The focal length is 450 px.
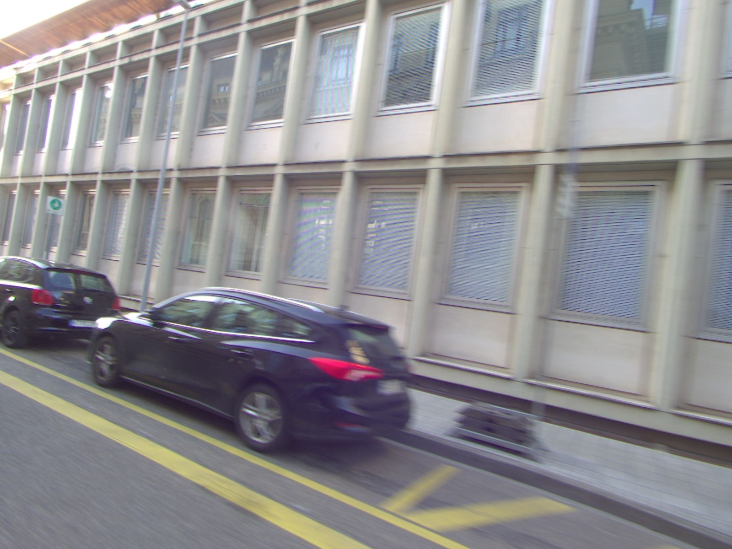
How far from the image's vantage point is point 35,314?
6.87 metres

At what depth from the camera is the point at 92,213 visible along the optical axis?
14438 millimetres

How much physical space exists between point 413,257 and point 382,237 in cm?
87

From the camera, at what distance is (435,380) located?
8.35m

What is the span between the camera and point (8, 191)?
1859 centimetres

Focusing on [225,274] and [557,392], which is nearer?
[557,392]

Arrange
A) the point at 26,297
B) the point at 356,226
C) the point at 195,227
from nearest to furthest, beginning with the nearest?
the point at 26,297 → the point at 356,226 → the point at 195,227

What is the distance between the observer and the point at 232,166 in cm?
1139

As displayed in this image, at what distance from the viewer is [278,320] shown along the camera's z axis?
15.1 ft

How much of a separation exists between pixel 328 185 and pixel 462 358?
474cm

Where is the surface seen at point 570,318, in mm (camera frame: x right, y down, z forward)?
(3334, 690, 7530)

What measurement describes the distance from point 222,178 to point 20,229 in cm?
1171

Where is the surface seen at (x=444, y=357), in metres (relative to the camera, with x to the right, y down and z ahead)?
(1.46, 1.49, 8.45)

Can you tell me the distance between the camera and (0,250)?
18.3 meters

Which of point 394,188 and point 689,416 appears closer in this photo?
point 689,416

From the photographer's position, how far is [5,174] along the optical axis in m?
18.5

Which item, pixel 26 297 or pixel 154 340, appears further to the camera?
pixel 26 297

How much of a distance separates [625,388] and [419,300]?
3.50 metres

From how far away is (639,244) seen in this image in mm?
7259

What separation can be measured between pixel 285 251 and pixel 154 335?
570cm

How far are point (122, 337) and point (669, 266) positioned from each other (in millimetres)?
7690

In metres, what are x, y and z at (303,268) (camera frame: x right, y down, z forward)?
(-1.45, -0.13, 10.37)

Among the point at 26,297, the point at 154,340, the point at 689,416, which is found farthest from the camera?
the point at 26,297
